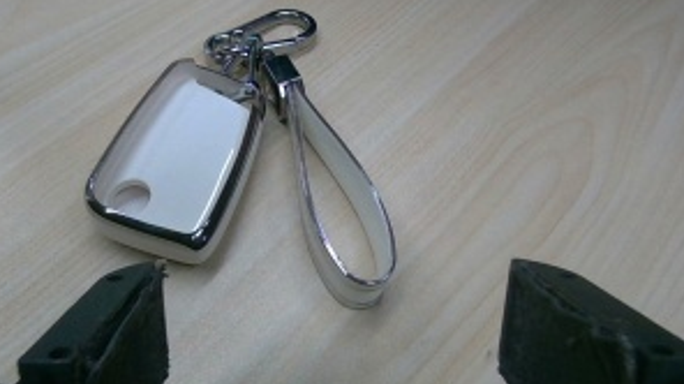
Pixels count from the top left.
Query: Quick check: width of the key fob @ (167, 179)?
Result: 41 millimetres
